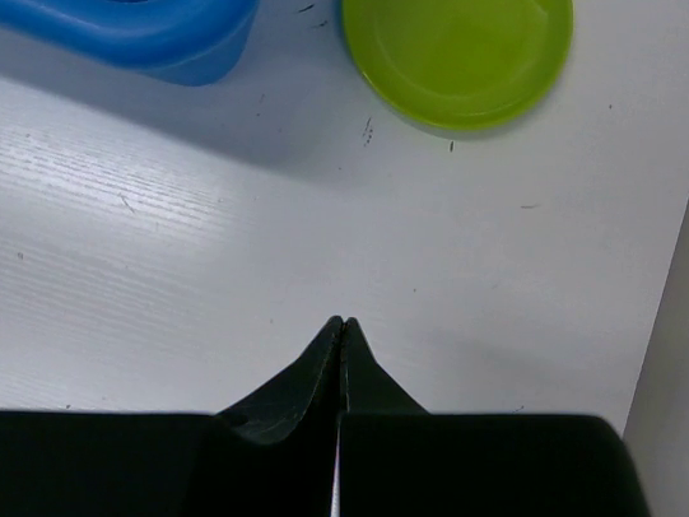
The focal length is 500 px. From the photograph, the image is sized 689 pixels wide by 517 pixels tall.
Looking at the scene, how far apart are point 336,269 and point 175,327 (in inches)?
4.29

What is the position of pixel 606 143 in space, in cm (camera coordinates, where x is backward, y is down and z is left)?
(-33.4, -7.9, -18.0)

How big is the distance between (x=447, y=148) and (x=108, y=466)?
31.9 centimetres

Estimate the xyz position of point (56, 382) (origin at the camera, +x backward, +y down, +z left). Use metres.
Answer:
(-0.315, 0.078, 0.180)

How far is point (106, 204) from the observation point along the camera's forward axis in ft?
1.035

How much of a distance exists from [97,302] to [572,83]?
1.122ft

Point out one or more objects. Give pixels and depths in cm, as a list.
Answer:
- bare table (135, 242): 31.7 cm
- green plate (457, 41): 32.4 cm

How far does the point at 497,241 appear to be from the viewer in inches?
13.04

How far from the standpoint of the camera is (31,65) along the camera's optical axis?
311mm

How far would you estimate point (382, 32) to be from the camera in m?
0.320

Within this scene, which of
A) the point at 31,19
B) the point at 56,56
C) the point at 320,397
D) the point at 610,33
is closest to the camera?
the point at 320,397

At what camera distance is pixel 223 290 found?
0.321 metres

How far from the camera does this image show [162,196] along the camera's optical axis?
1.041 ft

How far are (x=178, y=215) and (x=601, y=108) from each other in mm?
290

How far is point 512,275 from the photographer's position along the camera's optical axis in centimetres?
33.2

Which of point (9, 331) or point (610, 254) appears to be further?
point (610, 254)

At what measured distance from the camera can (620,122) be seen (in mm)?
335
